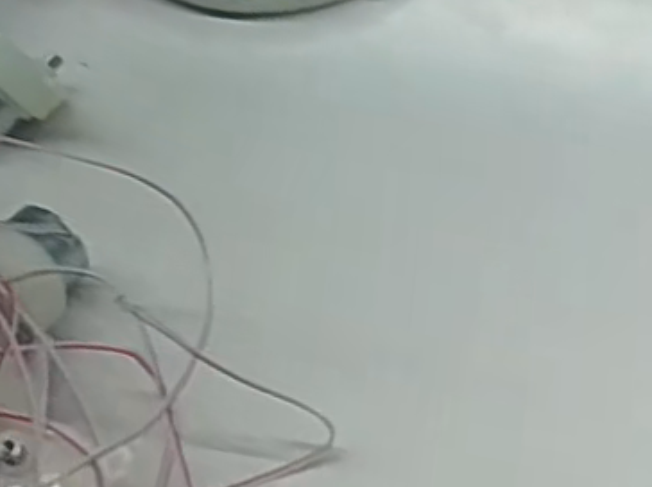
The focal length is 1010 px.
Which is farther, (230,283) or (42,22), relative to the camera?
(42,22)

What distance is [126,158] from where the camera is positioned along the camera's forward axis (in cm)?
30.0

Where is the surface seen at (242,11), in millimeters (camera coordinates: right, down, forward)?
(-27, -76, 332)

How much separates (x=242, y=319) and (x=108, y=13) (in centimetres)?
13.2

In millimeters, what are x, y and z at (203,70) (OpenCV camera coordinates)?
(-39, -55, 324)

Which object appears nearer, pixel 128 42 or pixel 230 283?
pixel 230 283

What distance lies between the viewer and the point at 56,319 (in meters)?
0.270

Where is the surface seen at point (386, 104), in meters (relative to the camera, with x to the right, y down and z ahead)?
(0.019, -0.044, 0.316)

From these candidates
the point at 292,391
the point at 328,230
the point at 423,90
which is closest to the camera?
the point at 292,391

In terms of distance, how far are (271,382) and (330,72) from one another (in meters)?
0.114

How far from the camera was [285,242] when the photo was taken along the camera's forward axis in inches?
11.15

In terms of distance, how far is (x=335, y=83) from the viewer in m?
0.321

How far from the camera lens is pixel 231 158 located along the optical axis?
0.990 feet

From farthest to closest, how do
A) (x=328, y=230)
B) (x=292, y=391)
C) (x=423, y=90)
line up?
1. (x=423, y=90)
2. (x=328, y=230)
3. (x=292, y=391)

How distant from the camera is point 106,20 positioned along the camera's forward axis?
0.339 meters

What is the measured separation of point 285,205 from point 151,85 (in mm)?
65

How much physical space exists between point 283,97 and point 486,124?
0.064 m

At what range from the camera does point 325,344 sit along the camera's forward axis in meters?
0.265

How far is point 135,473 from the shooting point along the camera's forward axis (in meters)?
0.251

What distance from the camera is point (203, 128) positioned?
12.17 inches

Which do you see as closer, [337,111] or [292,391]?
[292,391]

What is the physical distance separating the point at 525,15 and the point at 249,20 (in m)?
0.091

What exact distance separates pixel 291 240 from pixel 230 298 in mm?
26
